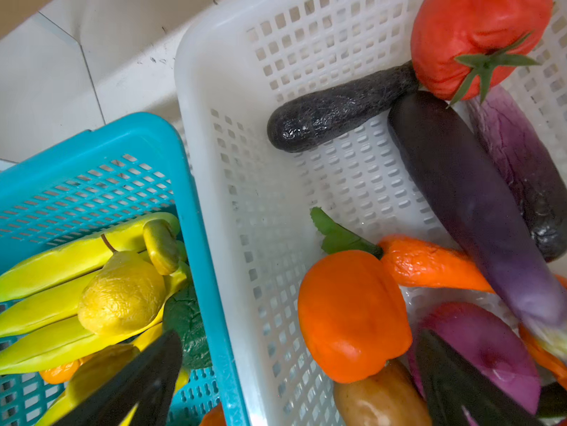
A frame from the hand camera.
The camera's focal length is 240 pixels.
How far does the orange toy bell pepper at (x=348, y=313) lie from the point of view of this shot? About 13.1 cm.
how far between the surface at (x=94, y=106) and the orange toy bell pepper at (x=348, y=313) About 37.2 cm apart.
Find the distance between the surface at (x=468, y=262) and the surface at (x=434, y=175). 6.3 cm
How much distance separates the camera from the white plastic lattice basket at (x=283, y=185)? 21.2 cm, roughly.
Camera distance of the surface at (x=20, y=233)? 23.9 cm or so.
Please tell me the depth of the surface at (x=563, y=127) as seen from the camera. The surface at (x=563, y=127) sits about 14.9 cm away.
